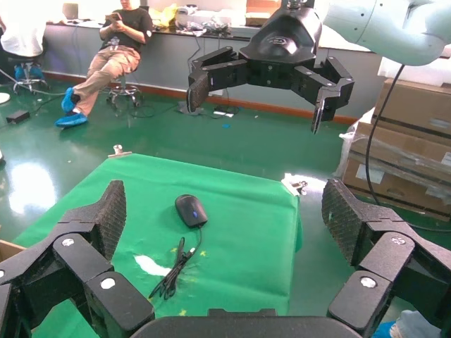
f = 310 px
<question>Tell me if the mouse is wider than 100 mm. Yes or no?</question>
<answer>No.</answer>
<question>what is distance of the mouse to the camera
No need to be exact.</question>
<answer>Somewhere near 757 mm.</answer>
